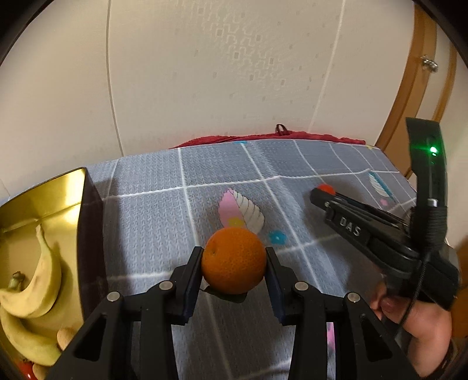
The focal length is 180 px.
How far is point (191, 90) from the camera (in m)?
0.24
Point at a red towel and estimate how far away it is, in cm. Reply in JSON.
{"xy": [285, 134], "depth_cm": 33.8}
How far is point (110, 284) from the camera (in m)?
0.13
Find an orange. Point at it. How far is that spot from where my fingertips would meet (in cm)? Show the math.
Where the fingertips would meet: pixel (232, 250), depth ≈ 13.1 cm
Orange: pixel (234, 255), depth ≈ 9.5 cm
Ahead = object depth - fingertip depth = 9.5 - 13.1 = -3.6 cm
Right of the fingertips ≈ 0.2 cm
Down from the fingertips ≈ -0.7 cm
Distance = √(ahead² + right² + down²) = √((-3.6)² + 0.2² + (-0.7)²) = 3.7 cm
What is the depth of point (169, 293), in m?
0.07
